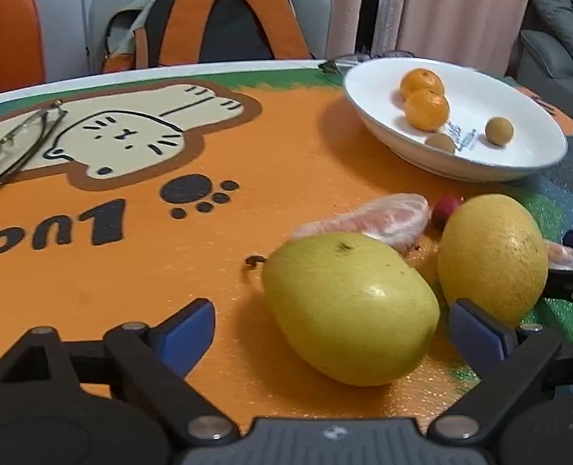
point (456, 269) depth (from camera):
19.2 centimeters
point (342, 51) depth (from camera):
155.5 centimeters
point (526, 213) depth (from camera):
19.5 centimeters
point (105, 289) depth (from camera):
21.6 centimeters
